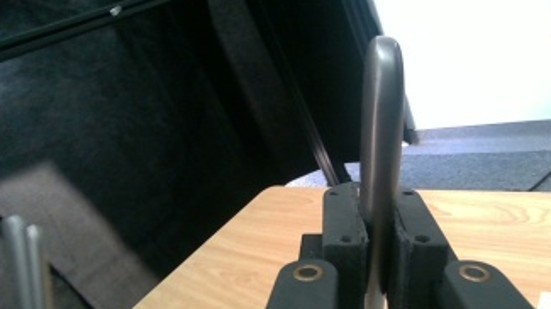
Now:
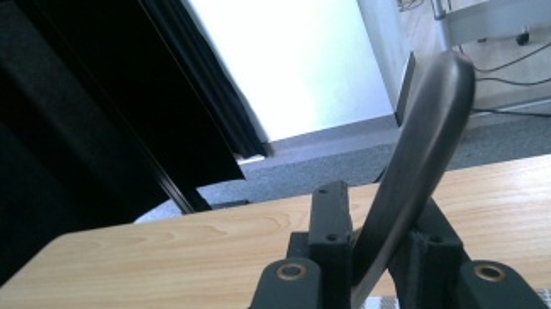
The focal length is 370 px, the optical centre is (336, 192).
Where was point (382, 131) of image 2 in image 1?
[545, 135]
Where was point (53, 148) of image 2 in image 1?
[240, 109]
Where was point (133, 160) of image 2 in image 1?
[295, 129]
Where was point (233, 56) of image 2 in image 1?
[398, 41]
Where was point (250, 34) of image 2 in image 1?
[421, 20]
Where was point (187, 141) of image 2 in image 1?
[349, 119]
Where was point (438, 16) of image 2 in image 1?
out of view
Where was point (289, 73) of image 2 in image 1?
[453, 63]
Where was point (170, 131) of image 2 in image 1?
[336, 107]
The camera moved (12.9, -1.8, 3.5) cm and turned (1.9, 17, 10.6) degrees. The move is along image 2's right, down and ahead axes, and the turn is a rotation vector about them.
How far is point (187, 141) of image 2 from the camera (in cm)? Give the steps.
Same point in image 1: (349, 119)
Lens distortion: small
With the camera's turn undone = (349, 119) rotated by (-1.9, -17, -10.6) degrees = (225, 138)
Shift in x = 225 − 187 = 38 px
Pixels from centre = 225 − 336 = -111 px
Depth = (focal length × move right − pixels from centre × move ahead) ÷ shift = (370 × 12.9 − (-111) × 3.5) ÷ 38 = (4773 − (-388.5)) ÷ 38 = 5161.5 ÷ 38 = 135.8 cm
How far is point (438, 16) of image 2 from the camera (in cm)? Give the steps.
Same point in image 1: out of view, so can't triangulate
Depth ≈ 146.8 cm
